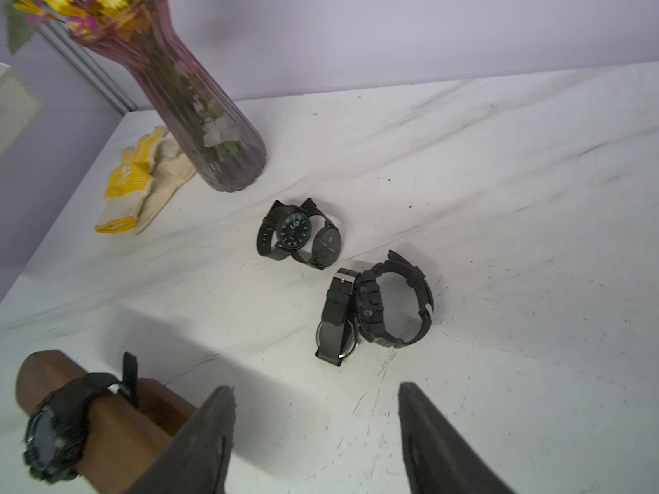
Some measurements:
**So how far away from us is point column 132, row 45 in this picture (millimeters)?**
The camera is 235 mm from point column 132, row 45.

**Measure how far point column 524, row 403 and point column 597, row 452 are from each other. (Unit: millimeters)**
~44 mm

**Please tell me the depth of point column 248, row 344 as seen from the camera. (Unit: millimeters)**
Point column 248, row 344 sits about 298 mm away.

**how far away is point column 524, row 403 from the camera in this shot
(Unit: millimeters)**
I'd say 224 mm.

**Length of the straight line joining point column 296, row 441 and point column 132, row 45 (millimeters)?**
362 mm or so.

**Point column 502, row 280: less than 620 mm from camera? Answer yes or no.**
yes

